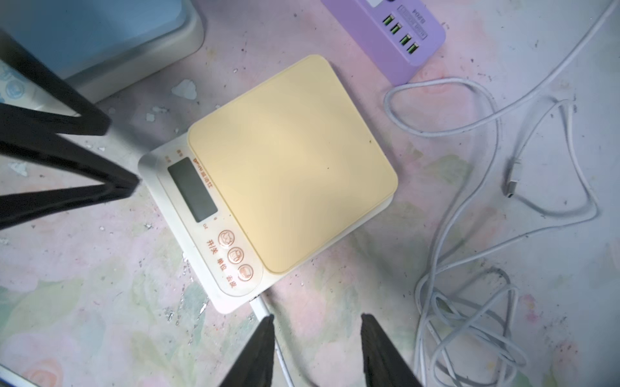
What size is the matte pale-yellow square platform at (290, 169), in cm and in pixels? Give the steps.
Physical size ≈ 17.3 cm
Edge pixels: (177, 238), (366, 124)
Size in pixels = √((366 − 177)² + (238 − 124)²) = 221 px
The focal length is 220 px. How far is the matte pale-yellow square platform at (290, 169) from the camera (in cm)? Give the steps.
Distance from the camera = focal length × physical size / size in pixels = 220 × 17.3 / 221 = 17.2 cm
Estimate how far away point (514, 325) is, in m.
0.22
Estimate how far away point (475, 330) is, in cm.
21.2
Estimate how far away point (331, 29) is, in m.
0.22
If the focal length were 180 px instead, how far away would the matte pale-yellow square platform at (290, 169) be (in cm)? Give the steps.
Distance from the camera = focal length × physical size / size in pixels = 180 × 17.3 / 221 = 14.1 cm
